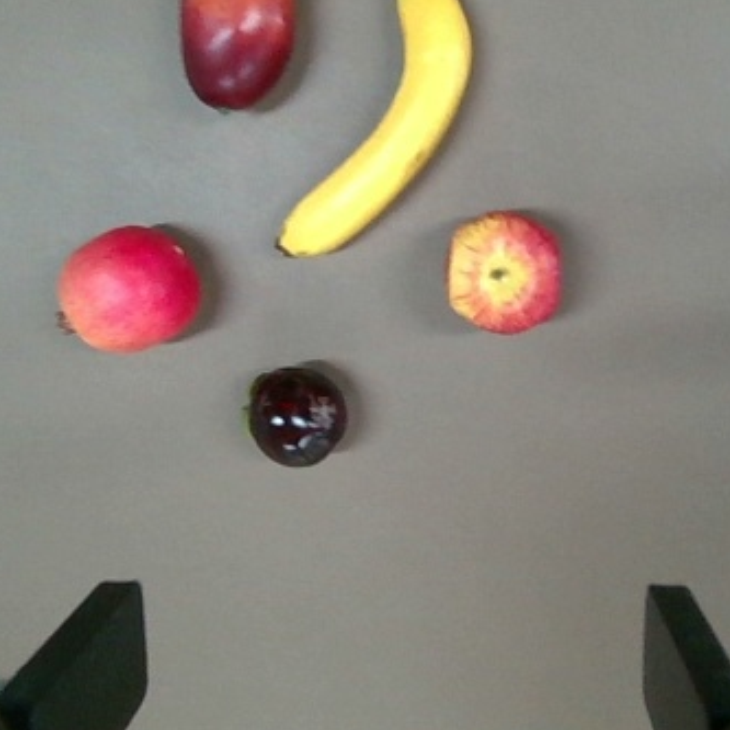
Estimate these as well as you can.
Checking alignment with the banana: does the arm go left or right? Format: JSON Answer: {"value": "left"}
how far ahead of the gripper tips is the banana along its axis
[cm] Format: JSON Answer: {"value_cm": 33.8}
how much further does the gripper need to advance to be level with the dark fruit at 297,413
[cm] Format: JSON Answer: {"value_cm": 33.7}
